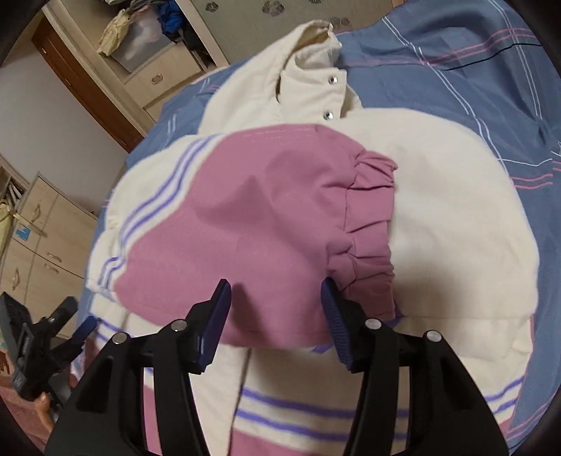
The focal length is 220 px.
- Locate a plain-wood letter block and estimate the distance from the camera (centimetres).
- I don't see any plain-wood letter block in this image.
